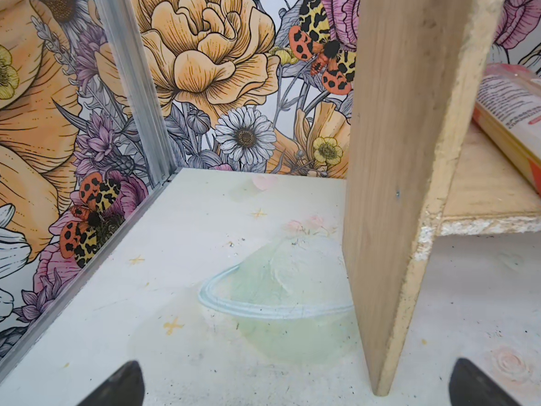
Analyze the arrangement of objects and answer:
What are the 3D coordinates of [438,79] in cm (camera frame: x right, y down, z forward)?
(8.1, -5.5, 14.2)

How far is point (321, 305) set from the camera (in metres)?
0.388

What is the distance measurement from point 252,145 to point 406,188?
1.596ft

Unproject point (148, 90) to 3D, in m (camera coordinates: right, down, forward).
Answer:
(-0.231, -0.203, 0.625)

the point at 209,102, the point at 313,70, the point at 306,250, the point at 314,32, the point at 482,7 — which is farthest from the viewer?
the point at 209,102

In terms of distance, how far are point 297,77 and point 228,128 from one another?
17.4 centimetres

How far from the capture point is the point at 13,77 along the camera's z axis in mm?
419

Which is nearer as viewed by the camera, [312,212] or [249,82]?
[312,212]

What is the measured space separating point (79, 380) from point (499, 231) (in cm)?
41.5

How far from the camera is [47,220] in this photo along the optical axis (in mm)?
478

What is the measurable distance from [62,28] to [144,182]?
28.5 centimetres

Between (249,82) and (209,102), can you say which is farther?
(209,102)

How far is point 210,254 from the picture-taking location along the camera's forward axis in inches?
18.80

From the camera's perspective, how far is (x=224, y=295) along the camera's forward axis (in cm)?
41.6

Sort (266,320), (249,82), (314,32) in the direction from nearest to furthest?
(266,320), (314,32), (249,82)

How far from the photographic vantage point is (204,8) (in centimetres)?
53.0

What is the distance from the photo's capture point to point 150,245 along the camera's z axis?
1.653 ft

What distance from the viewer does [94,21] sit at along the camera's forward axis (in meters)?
0.530

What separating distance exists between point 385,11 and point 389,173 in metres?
0.108

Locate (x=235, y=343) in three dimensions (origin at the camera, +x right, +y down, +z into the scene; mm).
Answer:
(-39, 151, 362)

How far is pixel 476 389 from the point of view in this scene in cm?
7.8

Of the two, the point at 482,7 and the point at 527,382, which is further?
the point at 527,382

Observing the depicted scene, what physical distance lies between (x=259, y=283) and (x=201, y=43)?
40.5cm
